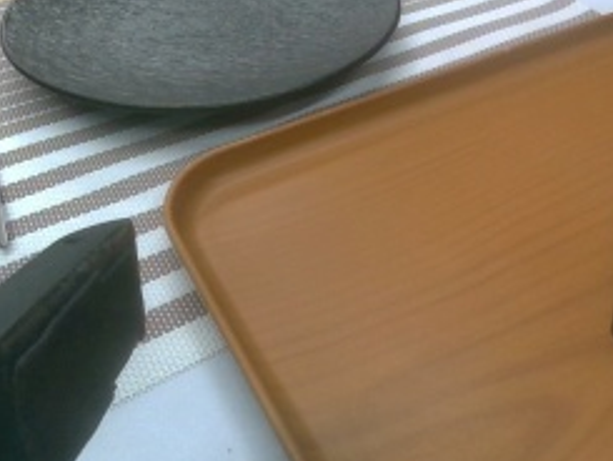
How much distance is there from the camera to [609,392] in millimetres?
160

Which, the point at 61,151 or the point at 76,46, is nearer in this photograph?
the point at 61,151

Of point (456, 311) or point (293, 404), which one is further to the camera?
point (456, 311)

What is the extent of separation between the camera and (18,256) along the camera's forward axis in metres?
0.199

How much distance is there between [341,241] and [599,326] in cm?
9.0

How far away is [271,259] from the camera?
0.637 ft

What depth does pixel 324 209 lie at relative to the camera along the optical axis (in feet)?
0.691

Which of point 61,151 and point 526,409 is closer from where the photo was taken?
point 526,409

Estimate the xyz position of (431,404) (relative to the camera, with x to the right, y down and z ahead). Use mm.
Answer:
(37, 51, 159)

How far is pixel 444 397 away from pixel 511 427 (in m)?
0.020

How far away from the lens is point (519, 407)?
0.158 metres

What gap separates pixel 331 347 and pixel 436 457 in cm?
4.3

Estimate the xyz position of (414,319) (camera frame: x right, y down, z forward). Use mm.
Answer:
(35, 29, 177)

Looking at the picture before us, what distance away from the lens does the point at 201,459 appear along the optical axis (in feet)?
0.498

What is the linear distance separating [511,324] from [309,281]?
0.068m

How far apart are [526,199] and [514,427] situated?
0.095 m

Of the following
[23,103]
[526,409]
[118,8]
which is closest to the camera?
[526,409]

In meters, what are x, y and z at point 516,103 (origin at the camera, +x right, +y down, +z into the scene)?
(0.101, -0.061, 0.256)

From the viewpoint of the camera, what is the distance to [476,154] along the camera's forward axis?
0.231 m

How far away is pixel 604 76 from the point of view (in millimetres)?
273

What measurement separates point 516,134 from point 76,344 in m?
0.217

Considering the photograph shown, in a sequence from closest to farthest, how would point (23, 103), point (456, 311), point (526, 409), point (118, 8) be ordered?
1. point (526, 409)
2. point (456, 311)
3. point (23, 103)
4. point (118, 8)

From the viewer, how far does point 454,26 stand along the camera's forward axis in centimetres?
31.2
